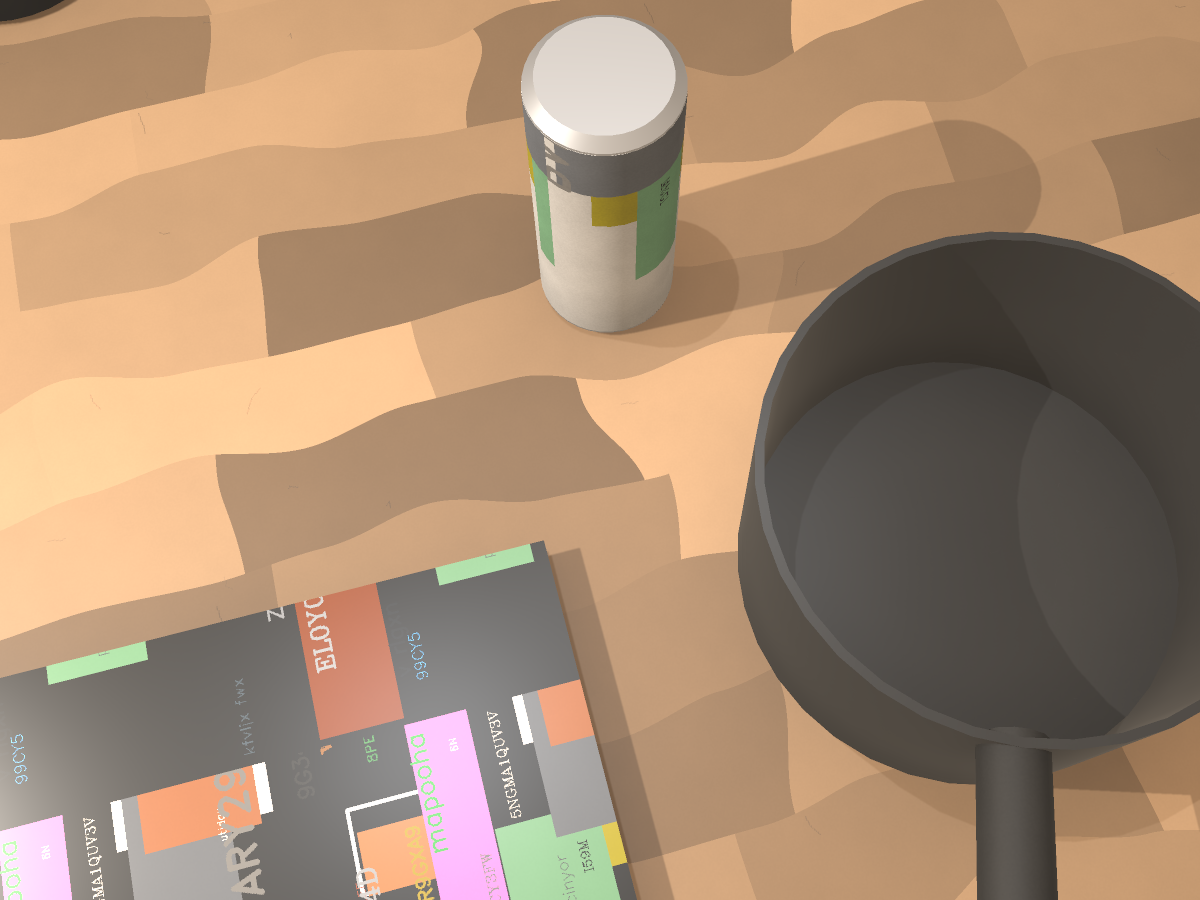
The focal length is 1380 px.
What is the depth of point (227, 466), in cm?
53.2
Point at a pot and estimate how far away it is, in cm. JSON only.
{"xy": [984, 522], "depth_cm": 51.6}
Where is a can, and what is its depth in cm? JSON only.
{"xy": [605, 167], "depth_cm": 43.6}
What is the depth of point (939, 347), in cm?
52.8
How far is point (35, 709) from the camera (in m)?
0.484
